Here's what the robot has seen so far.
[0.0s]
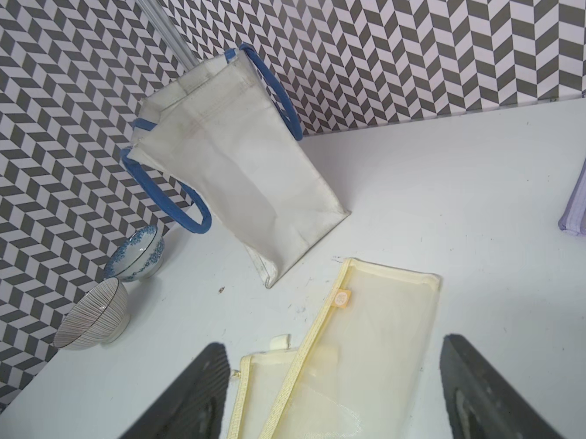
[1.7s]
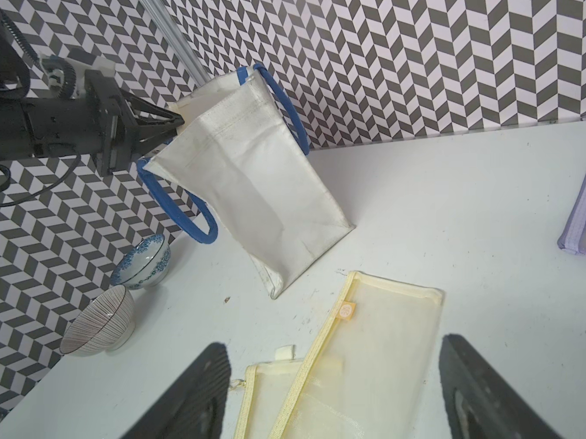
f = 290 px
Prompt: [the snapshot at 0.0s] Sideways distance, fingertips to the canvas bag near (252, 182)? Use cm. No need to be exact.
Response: Left: 8 cm.

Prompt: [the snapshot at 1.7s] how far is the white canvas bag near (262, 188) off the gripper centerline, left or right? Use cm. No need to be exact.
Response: Left: 7 cm.

